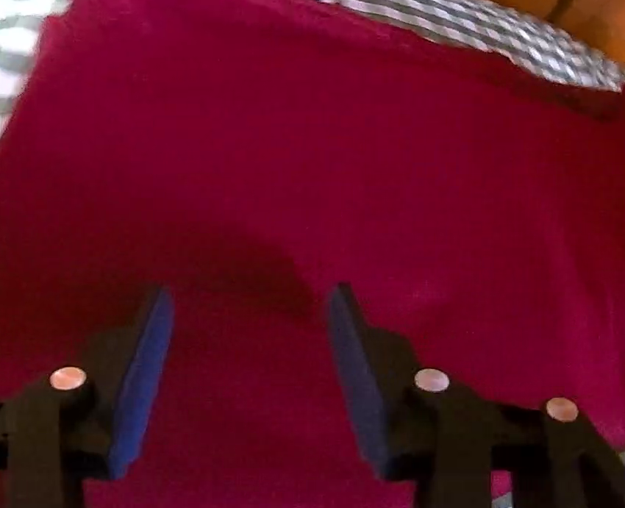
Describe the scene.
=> A large dark red cloth is spread out and fills most of the view, with checked fabric showing past its edges. Two black gripper fingers with blue inner pads reach in from the bottom, and a bit of brown surface shows at the top right.
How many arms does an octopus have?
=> An octopus has eight arms.
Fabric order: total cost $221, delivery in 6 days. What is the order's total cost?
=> The order's total cost is $221.
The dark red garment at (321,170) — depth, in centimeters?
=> 16.5
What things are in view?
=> Red cloth, checked fabric, gripper fingers, brown surface.
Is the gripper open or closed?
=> The gripper is open, with a wide gap between its two fingers.
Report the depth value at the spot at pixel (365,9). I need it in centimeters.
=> 28.7
